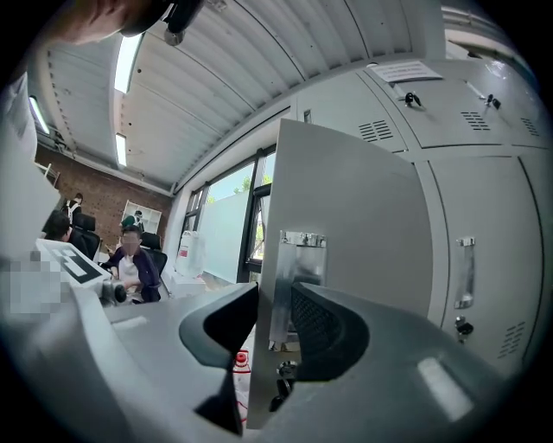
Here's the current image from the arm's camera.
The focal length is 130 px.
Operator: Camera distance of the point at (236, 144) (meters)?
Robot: 1.660 meters
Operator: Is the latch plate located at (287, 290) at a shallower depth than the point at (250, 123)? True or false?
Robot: true
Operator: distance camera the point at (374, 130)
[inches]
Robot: 8.6 inches
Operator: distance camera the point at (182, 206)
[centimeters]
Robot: 312.3 centimeters
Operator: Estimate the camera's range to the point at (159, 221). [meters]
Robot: 3.400 meters
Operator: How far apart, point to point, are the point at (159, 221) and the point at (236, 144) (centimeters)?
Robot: 378.9 centimeters
